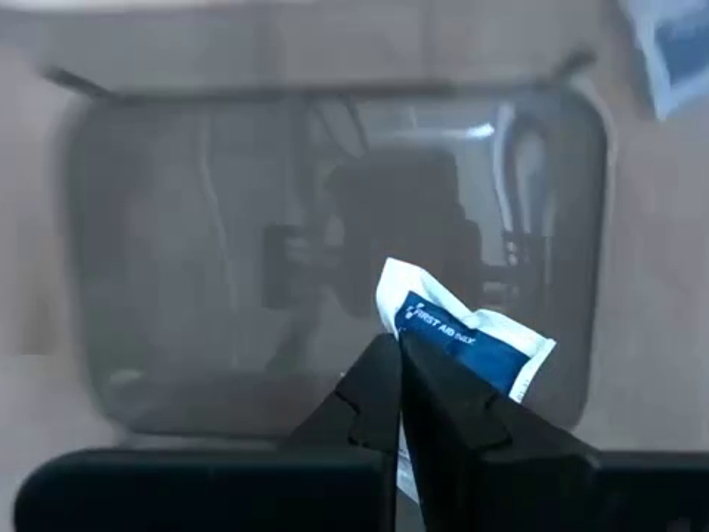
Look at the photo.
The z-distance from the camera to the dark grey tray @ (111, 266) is 0.163 m.
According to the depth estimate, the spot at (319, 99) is 0.148 m from the camera.
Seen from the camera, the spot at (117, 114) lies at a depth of 0.154 m.
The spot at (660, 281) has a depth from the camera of 0.149 m.
